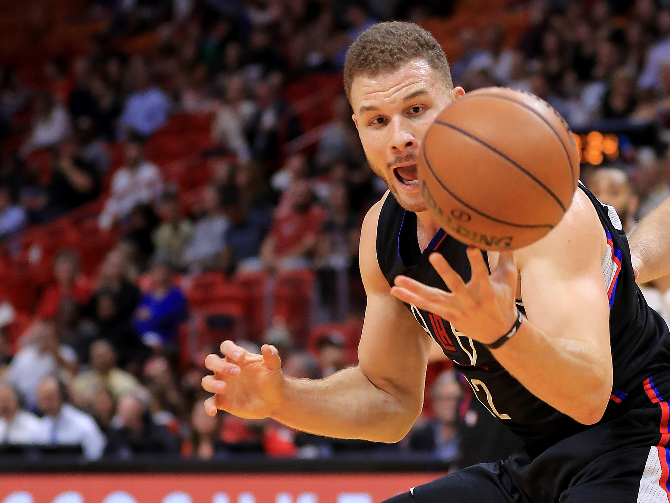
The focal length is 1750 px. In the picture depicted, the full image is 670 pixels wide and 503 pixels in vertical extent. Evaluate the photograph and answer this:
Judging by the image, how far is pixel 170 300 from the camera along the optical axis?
701 inches

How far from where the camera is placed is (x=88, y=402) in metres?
15.3

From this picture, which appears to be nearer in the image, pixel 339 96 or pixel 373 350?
pixel 373 350

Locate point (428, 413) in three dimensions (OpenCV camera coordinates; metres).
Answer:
(0.78, 1.35, 14.57)

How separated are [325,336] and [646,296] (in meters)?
5.62

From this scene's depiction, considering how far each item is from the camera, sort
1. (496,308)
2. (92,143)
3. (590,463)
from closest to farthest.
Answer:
(496,308), (590,463), (92,143)

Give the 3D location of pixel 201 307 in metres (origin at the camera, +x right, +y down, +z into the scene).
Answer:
(-1.36, 0.57, 17.85)

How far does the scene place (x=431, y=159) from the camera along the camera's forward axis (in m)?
4.10

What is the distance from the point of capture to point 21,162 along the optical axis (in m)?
25.7

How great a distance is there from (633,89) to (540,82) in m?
1.13

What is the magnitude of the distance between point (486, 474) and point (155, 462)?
4970 millimetres

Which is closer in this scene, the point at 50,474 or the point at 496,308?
the point at 496,308

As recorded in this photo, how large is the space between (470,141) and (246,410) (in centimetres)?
149

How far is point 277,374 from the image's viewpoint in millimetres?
5168

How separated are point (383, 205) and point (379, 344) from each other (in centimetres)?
47

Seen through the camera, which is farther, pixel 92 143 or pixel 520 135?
pixel 92 143

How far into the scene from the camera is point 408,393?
234 inches

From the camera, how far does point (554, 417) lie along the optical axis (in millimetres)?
4944

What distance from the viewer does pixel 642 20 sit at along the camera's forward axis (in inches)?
745

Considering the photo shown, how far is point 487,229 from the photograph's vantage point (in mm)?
3917

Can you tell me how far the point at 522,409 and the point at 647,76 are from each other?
13457 mm

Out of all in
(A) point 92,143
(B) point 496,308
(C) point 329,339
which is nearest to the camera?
(B) point 496,308

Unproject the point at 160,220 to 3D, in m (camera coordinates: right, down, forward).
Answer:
(-2.10, -0.37, 21.10)
